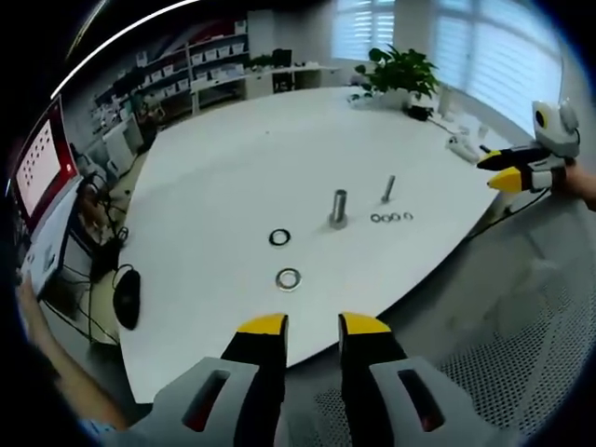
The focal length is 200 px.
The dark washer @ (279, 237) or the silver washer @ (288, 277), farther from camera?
the dark washer
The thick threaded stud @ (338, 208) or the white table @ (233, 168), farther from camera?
the white table
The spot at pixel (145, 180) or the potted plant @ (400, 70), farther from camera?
the potted plant @ (400, 70)
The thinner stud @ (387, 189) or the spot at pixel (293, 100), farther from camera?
the spot at pixel (293, 100)
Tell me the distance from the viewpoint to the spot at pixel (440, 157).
about 19.9 inches
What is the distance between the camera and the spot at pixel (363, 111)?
about 29.1 inches
